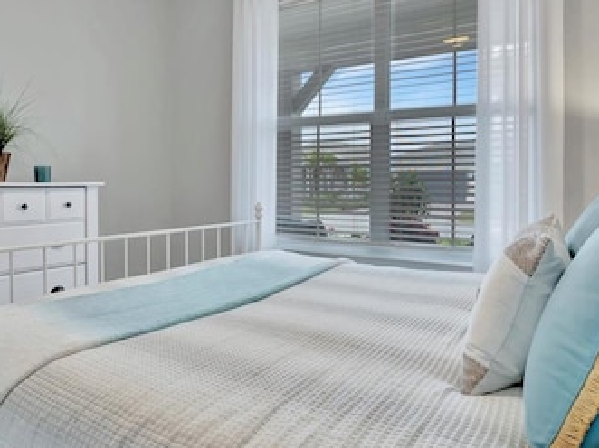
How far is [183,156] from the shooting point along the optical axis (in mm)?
3551

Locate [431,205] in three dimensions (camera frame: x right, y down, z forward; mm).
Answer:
(756, -120, 2621)

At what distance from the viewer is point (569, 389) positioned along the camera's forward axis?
2.01 feet

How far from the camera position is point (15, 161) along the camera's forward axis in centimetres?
268

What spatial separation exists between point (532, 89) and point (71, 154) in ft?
8.87

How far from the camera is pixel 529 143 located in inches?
85.9

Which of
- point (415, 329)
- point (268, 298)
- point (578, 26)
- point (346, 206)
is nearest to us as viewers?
point (415, 329)

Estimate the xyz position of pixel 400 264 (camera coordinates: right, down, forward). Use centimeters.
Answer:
(61, 23, 277)

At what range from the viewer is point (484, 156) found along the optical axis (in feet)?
7.48

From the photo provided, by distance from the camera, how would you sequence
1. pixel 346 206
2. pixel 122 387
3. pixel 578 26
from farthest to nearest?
pixel 346 206
pixel 578 26
pixel 122 387

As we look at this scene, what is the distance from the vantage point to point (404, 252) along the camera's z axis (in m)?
2.74

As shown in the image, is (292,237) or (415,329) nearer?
(415,329)

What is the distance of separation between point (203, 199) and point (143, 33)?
50.9 inches

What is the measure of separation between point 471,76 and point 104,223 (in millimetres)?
2496

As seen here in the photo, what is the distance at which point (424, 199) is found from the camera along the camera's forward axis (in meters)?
2.64

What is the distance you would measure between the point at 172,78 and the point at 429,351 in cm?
314

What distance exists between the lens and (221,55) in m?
3.27

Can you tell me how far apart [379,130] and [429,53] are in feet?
1.75

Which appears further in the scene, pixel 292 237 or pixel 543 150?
pixel 292 237

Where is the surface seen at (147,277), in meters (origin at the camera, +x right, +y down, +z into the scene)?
(-0.54, 0.18, 1.72)

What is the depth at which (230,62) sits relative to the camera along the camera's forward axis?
3.23 m

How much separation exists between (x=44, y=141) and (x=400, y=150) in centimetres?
214
